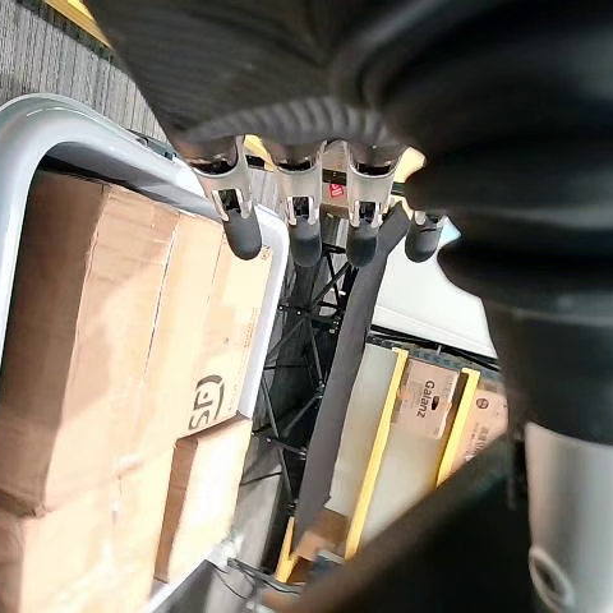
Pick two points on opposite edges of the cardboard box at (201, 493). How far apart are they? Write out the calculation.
Physical size: about 20.4 cm
Edges: (185, 572), (216, 425)
Apparent size = sqrt((216 - 185)^2 + (572 - 425)^2) = 150 px
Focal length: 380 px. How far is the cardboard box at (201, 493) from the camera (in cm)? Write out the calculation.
Depth = focal length * physical size / apparent size = 380 * 20.4 / 150 = 51.7 cm
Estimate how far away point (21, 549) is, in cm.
27.3
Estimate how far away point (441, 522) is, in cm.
9.2
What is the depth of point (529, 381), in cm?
6.2
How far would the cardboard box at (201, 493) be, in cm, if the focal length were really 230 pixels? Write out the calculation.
Depth = focal length * physical size / apparent size = 230 * 20.4 / 150 = 31.3 cm
